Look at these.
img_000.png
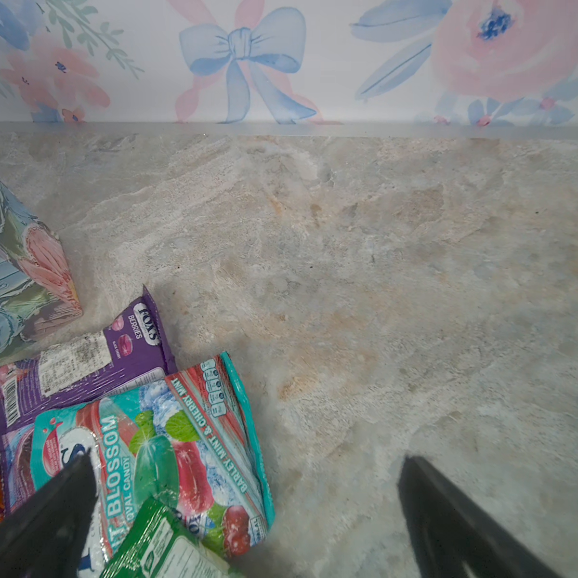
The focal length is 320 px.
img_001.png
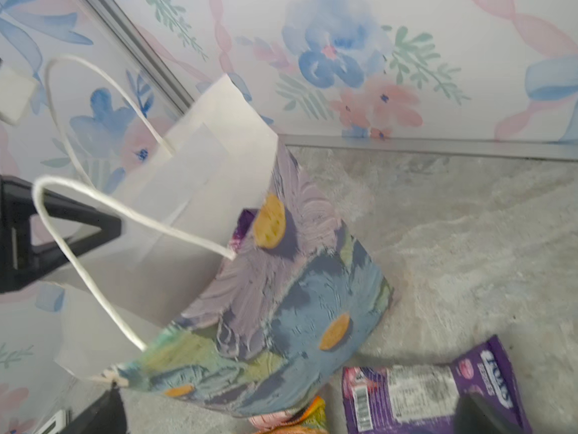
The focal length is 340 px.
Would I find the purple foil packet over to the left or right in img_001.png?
Right
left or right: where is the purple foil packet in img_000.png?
Left
